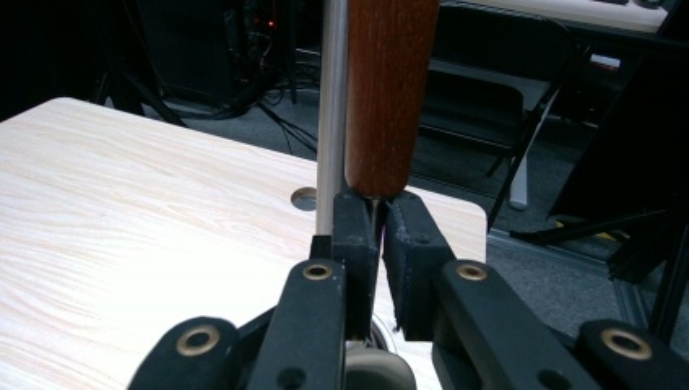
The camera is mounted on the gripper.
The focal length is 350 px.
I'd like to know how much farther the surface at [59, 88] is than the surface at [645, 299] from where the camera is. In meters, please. approximately 0.198 m
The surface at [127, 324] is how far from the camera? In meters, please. approximately 0.356 m
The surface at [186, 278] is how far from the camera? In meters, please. approximately 0.399 m
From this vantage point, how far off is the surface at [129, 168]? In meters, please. approximately 0.532 m
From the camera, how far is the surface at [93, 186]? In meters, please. approximately 0.498 m
